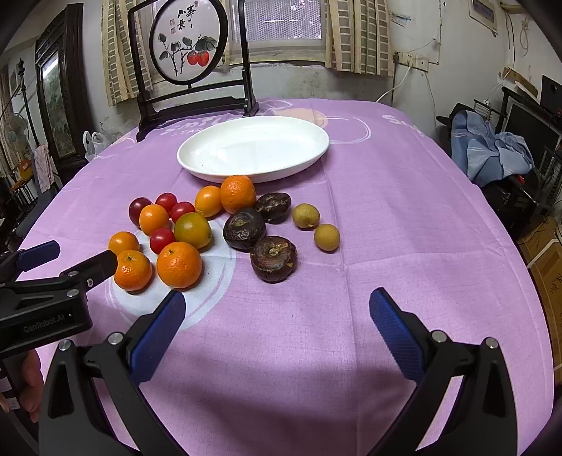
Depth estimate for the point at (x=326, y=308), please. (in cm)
Depth: 16.8 cm.
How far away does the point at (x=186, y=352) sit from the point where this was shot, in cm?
Estimated at 14.3 cm.
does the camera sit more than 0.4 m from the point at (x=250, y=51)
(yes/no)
Yes.
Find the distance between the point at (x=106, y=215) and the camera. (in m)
0.273 m or so.
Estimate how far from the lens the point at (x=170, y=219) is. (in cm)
The camera is 25.6 cm from the point at (x=170, y=219).
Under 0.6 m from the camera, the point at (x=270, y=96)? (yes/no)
No.
